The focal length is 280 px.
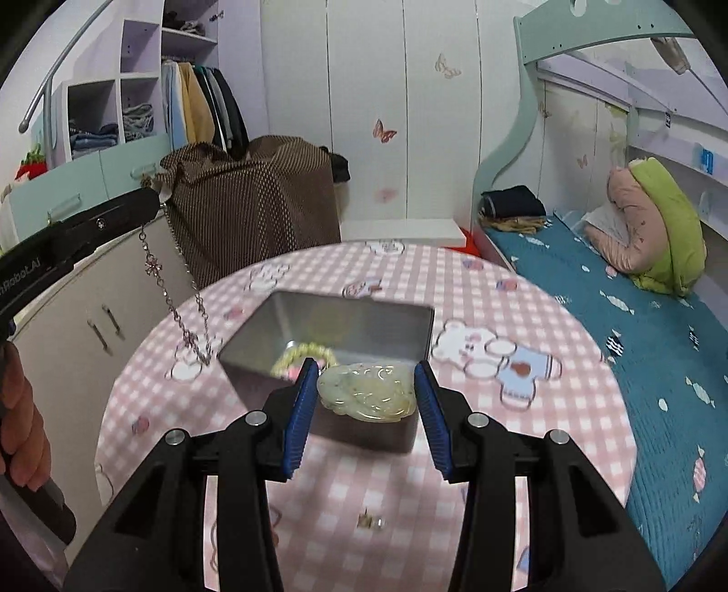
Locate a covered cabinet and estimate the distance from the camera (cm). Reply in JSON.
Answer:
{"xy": [255, 205], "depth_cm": 75.5}

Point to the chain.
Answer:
(189,314)

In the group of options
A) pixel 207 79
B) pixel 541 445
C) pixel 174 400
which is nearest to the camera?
pixel 541 445

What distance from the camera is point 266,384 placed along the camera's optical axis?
0.171 metres

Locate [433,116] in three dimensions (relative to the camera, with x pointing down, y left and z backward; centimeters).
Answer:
(-92.8, -35.9, -120.5)

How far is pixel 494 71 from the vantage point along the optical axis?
3.268 feet

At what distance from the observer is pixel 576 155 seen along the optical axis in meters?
1.151

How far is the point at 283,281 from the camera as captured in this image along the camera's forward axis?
15.72 inches

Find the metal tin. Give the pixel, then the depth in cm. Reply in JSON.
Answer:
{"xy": [328, 319], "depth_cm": 25.0}

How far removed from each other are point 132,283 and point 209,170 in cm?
43.5

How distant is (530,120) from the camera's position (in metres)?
1.097

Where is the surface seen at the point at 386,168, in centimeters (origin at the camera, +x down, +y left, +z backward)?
(-68.2, -11.7, -139.6)

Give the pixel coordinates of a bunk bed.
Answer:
(637, 296)

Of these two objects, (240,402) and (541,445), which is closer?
(541,445)

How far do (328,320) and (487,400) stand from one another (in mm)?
157

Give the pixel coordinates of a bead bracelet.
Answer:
(303,353)

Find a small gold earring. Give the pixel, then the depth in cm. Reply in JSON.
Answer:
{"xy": [371, 522], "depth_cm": 13.7}

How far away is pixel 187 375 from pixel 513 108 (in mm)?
1702

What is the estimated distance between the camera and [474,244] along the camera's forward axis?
1.399 metres

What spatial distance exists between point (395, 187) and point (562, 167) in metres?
1.031

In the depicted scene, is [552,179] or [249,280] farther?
[552,179]

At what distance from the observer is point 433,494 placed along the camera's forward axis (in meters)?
0.150

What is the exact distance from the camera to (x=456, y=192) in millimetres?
1426
